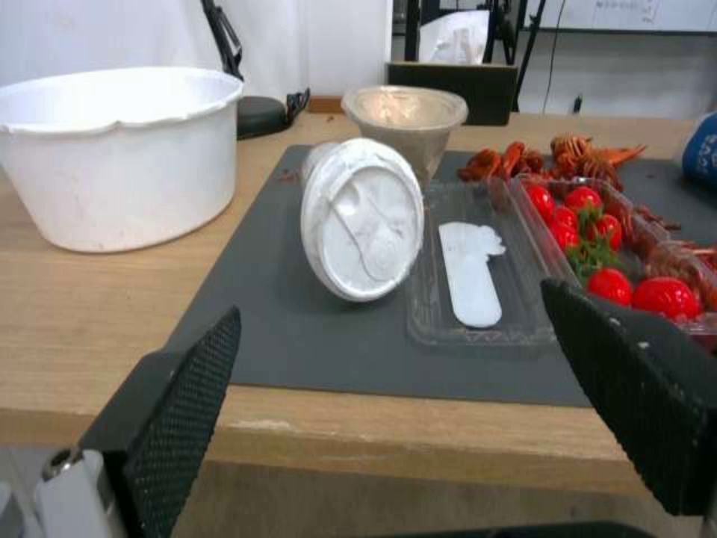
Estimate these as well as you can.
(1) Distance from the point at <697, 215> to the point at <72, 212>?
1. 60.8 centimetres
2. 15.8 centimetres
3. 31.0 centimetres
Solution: 1.
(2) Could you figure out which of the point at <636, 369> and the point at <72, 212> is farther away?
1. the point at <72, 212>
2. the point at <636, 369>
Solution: 1.
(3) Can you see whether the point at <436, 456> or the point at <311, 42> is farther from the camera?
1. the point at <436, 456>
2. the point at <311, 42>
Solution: 2.
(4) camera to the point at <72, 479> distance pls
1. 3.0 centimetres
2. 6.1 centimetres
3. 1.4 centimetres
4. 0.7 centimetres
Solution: 2.
